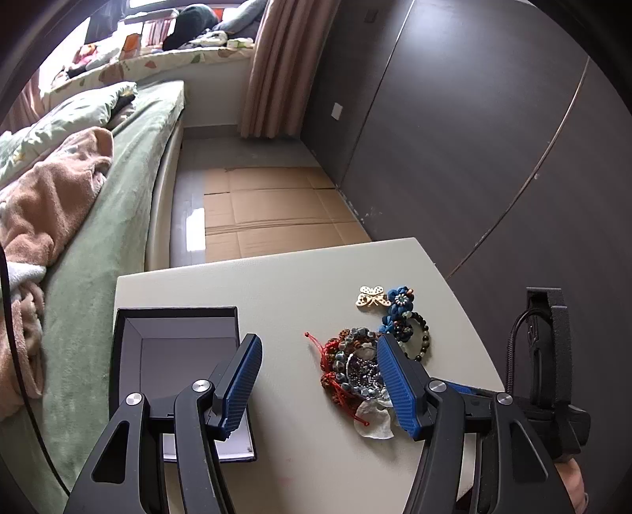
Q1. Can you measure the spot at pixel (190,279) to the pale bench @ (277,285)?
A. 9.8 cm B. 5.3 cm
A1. A.

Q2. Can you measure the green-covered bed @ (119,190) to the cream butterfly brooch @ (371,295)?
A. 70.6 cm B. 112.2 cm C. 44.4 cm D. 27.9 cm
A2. C.

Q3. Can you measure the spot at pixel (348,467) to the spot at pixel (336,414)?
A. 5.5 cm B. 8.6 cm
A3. A.

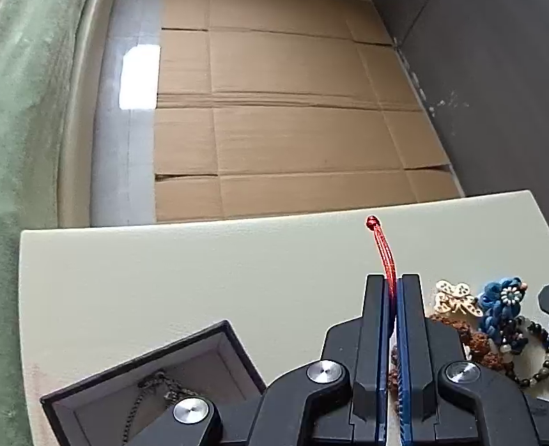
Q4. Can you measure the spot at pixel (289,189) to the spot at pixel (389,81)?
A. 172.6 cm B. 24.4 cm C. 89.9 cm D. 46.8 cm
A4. D.

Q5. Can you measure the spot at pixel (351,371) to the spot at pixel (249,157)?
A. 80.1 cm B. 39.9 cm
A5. A.

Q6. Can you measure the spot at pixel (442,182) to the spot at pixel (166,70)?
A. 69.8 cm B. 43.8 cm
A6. A.

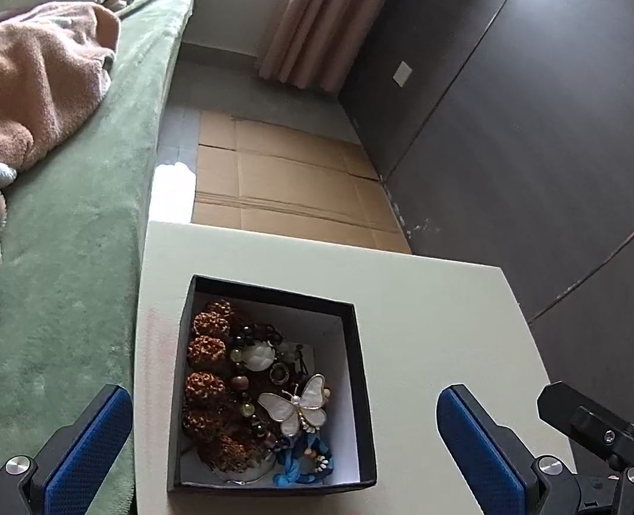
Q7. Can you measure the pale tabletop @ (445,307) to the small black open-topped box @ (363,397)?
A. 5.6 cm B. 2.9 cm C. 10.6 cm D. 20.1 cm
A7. D.

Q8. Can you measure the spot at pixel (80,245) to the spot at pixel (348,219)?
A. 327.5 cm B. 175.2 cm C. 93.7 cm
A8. C.

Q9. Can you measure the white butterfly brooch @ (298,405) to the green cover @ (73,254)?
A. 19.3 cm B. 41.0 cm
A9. A.

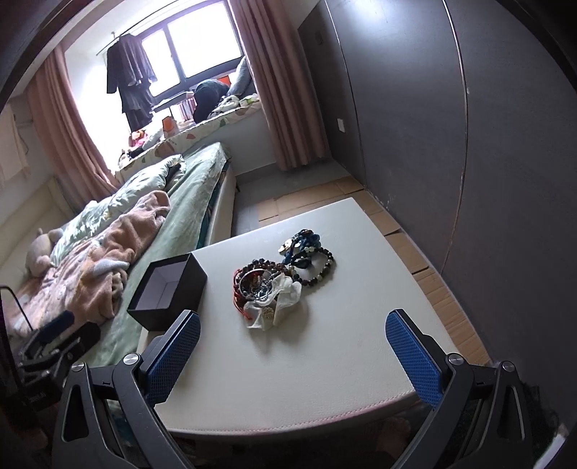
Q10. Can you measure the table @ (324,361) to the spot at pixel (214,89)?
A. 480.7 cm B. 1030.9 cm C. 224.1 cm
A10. C.

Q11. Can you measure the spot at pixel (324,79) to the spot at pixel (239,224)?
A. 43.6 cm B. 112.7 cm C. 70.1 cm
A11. B.

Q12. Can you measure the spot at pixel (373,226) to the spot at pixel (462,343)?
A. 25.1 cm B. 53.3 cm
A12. B.

